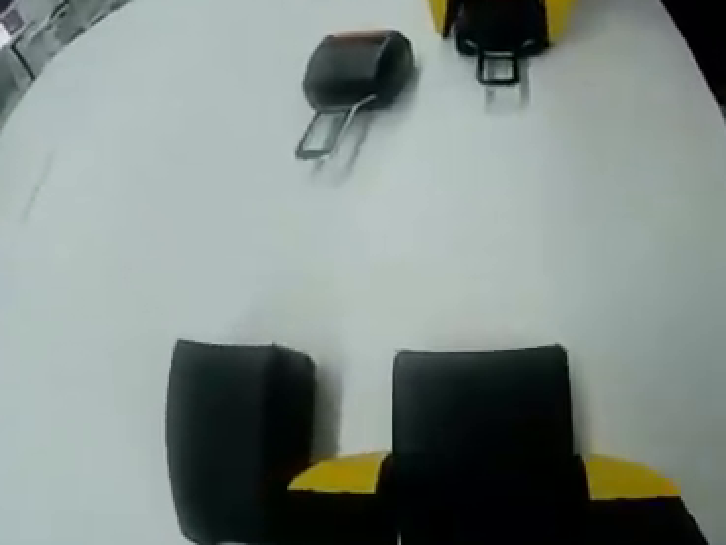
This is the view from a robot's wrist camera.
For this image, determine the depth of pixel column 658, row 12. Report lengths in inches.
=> 7.5 inches
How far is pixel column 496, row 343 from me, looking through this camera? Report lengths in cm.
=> 13.8 centimeters
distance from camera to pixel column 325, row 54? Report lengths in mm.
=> 200 millimeters
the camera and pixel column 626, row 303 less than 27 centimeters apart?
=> Yes
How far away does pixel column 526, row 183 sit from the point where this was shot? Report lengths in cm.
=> 16.1 centimeters
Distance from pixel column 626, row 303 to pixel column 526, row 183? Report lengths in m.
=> 0.065 meters
